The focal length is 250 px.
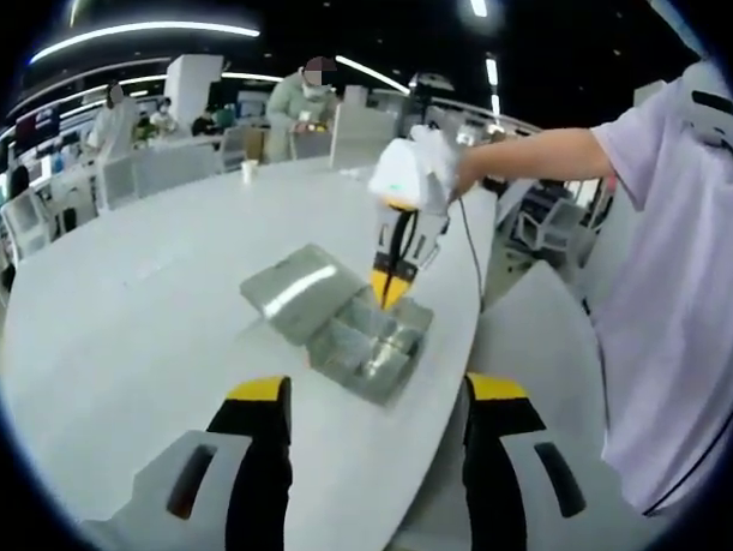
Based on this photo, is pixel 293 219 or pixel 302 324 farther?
pixel 293 219

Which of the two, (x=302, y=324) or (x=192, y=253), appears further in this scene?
(x=192, y=253)

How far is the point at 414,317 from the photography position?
0.36m

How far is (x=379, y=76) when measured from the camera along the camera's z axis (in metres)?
4.35

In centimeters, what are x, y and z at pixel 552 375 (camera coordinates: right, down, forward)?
(21.5, 11.8, 22.2)

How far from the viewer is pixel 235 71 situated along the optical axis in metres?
3.30

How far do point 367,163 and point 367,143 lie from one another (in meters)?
0.15

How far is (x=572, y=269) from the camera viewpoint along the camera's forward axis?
7.320 ft

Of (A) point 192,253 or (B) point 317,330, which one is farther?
(A) point 192,253

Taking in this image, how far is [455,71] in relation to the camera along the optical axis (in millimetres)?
3618

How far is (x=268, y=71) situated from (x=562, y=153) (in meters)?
5.65

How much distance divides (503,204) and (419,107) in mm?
1621

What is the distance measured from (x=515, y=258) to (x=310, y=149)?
2.37 m

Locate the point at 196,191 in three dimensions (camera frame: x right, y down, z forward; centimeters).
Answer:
(-69.2, -33.4, 82.5)

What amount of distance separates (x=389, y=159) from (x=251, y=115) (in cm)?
520.2

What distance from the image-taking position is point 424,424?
27.0 cm

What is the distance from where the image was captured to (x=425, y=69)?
151.22 inches

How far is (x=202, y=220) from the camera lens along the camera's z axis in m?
0.62

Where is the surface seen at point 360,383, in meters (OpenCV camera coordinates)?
(-0.008, 0.131, 0.291)

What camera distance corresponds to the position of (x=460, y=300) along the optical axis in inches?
19.44

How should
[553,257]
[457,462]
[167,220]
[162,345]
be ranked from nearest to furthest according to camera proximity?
[457,462]
[162,345]
[167,220]
[553,257]

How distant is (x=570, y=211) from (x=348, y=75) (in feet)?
16.87

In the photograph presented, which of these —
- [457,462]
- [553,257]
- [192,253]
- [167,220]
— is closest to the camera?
[457,462]
